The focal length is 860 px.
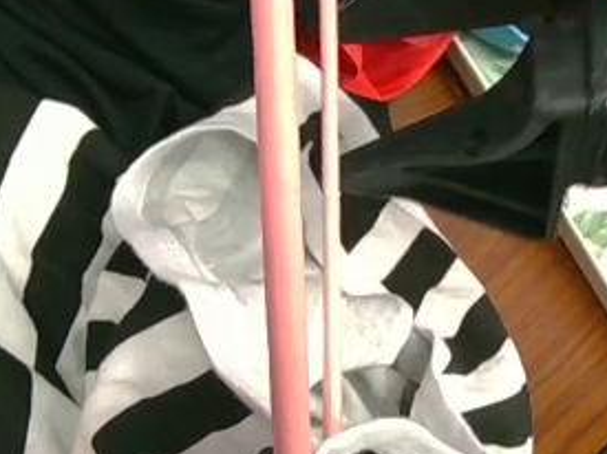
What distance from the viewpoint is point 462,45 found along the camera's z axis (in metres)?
0.461

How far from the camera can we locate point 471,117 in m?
0.240

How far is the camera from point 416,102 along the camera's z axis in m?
0.445

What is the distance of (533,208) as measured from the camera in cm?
27.0

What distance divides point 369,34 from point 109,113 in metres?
0.095

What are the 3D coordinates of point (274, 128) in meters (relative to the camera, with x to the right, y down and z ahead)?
(-0.003, -0.010, 0.089)

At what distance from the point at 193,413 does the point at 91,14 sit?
160 mm

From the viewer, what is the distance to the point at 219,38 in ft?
1.114

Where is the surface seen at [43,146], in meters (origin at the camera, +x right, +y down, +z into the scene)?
(-0.084, -0.025, 0.290)

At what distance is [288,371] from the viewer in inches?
3.73

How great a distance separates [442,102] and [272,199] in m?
0.379

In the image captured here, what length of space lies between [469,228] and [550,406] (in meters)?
0.101

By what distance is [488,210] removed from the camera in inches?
11.04

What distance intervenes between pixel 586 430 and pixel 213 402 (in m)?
0.296

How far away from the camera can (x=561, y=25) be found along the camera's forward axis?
199 mm

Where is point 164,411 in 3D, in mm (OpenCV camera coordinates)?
(-34, 46, 213)

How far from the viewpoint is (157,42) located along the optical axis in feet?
1.049
